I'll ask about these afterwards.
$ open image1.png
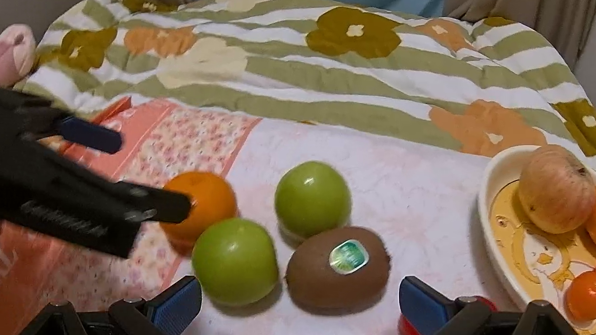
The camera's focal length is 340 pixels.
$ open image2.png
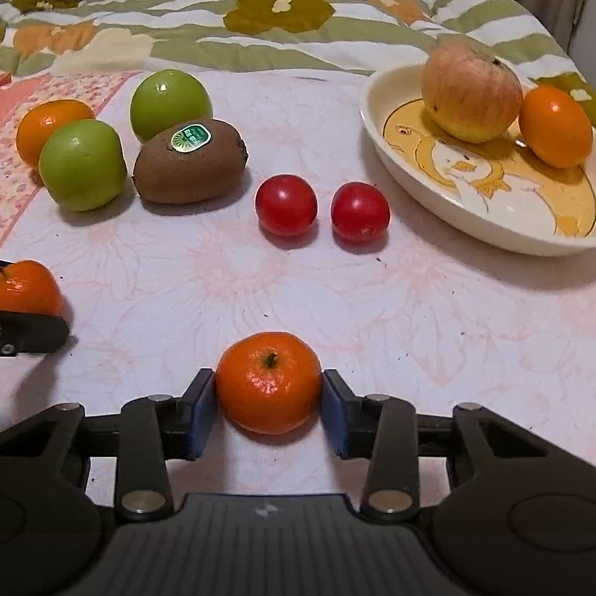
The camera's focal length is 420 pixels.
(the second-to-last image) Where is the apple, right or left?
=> Right.
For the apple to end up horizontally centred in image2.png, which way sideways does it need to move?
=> Right.
